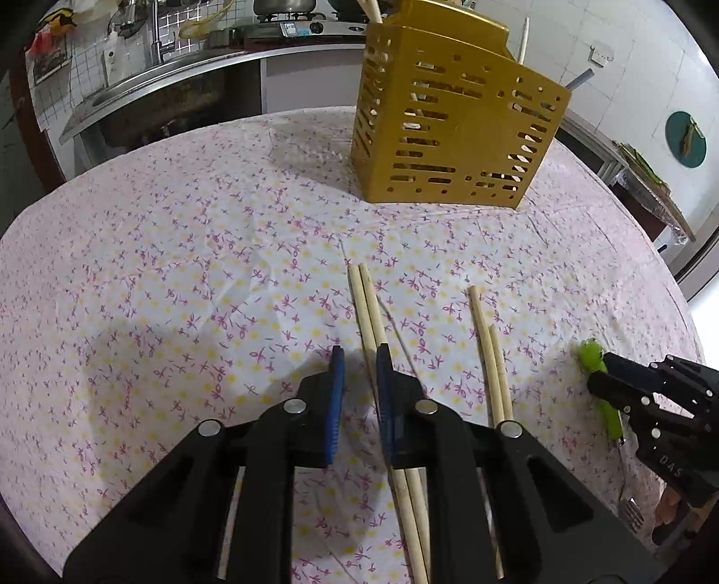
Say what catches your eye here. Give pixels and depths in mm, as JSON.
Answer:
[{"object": "flowered tablecloth", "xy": [179, 269], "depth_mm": 144}, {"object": "yellow slotted utensil holder", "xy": [449, 130], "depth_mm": 158}]

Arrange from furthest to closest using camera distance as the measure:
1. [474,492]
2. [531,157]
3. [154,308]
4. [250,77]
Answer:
[250,77] → [531,157] → [154,308] → [474,492]

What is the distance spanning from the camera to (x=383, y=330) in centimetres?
14.2

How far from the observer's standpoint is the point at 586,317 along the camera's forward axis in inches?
6.53

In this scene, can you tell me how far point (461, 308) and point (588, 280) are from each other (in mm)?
155

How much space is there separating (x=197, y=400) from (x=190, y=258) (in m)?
0.087

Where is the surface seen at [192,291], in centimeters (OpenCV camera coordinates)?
(-9.4, 0.3, 13.7)

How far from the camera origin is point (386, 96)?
135 mm

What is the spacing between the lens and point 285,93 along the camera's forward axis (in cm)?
78.4

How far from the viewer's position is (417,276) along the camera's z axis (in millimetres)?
165

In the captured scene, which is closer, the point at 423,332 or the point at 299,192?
the point at 423,332

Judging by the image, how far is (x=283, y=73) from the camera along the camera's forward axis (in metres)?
0.709

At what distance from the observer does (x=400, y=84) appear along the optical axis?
0.417 feet

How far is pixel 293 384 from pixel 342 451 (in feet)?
0.124

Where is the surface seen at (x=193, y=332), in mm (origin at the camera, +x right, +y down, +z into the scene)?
(-86, 24, 125)

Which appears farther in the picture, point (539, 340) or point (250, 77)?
point (250, 77)

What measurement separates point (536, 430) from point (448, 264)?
0.388 feet

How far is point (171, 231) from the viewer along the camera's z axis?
0.522 feet
